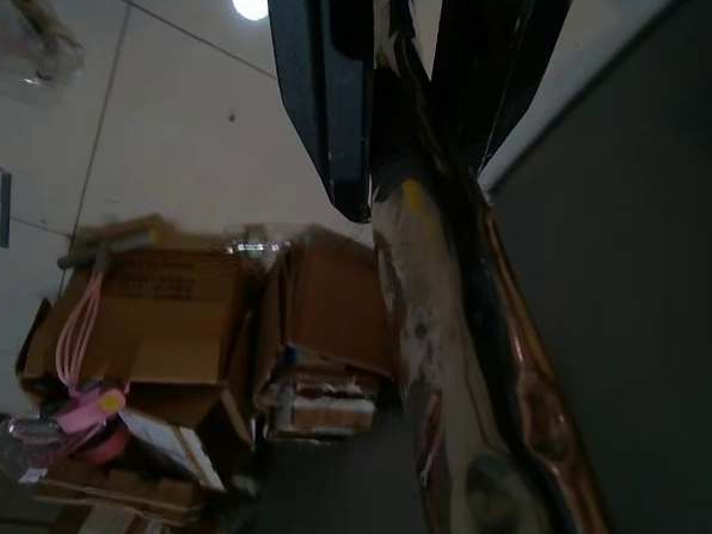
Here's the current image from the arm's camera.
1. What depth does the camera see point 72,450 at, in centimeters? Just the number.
97.4
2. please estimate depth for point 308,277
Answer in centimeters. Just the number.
101.3
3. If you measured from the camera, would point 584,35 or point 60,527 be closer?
point 584,35
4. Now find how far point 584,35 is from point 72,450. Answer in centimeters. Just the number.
127.6
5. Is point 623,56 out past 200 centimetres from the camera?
no
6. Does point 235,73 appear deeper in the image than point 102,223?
no
